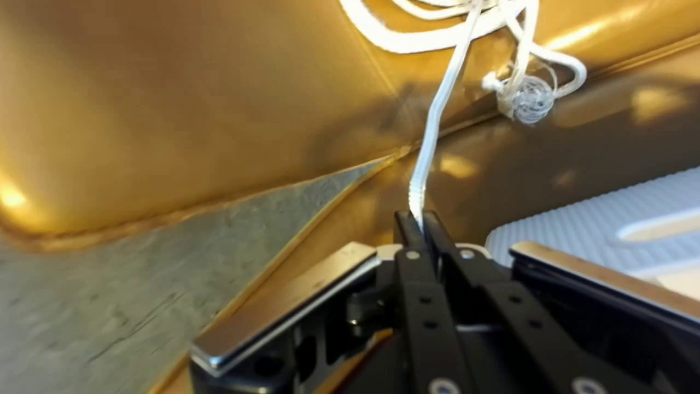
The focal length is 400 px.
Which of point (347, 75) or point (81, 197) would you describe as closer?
point (81, 197)

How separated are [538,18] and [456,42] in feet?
0.200

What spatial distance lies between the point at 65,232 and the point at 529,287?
140mm

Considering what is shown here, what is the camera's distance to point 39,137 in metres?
0.119

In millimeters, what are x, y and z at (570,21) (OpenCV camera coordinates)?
(155, -123, 282)

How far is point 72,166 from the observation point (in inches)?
4.86

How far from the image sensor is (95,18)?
0.482 feet

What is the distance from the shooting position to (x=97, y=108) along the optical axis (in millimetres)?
135

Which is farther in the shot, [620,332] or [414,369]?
[620,332]

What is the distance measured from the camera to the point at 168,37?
0.171m

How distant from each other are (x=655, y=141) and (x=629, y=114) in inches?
1.03

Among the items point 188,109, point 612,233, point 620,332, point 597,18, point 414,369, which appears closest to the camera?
point 414,369

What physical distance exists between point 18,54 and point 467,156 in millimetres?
281

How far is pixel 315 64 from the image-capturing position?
257 mm

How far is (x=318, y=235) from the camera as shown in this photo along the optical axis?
0.857 ft

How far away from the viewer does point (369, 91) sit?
0.295 metres

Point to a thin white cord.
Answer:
(437, 115)

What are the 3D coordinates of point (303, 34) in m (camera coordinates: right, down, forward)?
(-0.030, -0.106, 0.260)
